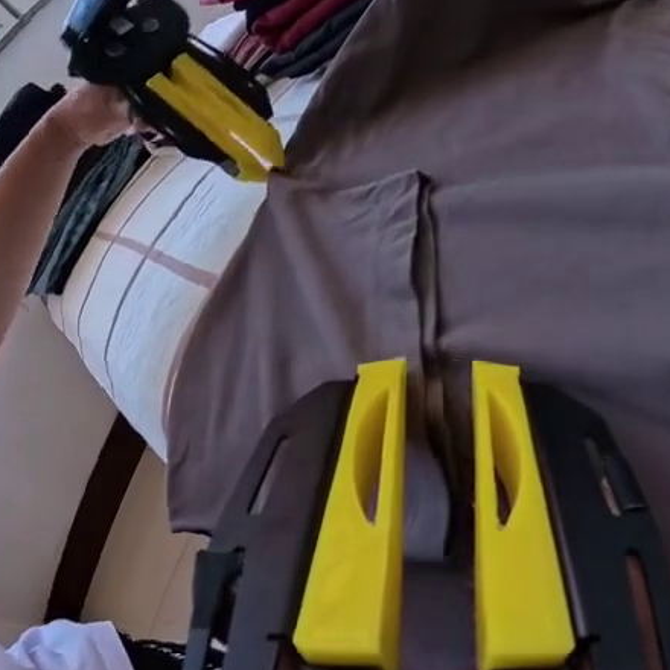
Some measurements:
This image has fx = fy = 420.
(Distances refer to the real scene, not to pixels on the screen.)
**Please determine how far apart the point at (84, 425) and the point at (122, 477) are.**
26.8 centimeters.

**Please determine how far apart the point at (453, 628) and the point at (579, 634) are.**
11.8 centimeters.

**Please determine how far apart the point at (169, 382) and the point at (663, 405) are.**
34.3 centimeters.

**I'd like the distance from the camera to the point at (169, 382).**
34.9 centimeters.

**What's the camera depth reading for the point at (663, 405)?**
12.2 centimeters.

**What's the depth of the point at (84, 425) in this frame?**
135.2 centimeters.

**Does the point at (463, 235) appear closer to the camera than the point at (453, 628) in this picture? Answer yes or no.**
No.

